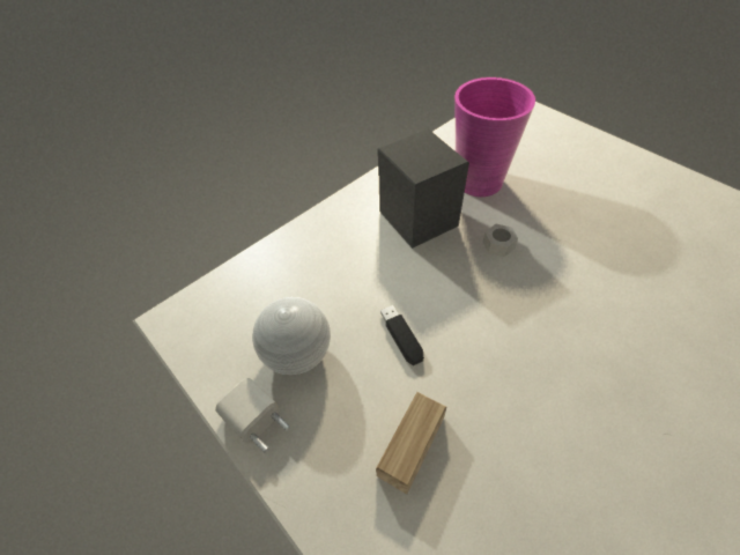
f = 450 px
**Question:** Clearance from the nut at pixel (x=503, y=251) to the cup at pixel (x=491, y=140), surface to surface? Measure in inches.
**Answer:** 2.0 inches.

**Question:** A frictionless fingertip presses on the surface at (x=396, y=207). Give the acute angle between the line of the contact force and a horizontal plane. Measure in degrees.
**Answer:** 0°.

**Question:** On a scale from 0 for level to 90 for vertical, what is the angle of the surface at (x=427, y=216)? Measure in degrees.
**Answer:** 90°.

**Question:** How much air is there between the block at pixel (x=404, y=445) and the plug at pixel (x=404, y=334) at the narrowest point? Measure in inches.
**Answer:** 1.1 inches.

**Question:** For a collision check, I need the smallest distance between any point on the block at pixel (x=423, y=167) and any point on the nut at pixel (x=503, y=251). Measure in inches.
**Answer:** 1.1 inches.

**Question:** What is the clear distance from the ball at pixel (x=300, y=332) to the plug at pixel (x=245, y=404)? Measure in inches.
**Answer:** 0.5 inches.

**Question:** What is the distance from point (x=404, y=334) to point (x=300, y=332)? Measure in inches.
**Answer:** 3.4 inches.

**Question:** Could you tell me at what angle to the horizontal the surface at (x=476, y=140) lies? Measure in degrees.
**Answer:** 84°.

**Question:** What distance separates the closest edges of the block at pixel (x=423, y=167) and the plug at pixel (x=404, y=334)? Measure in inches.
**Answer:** 2.7 inches.

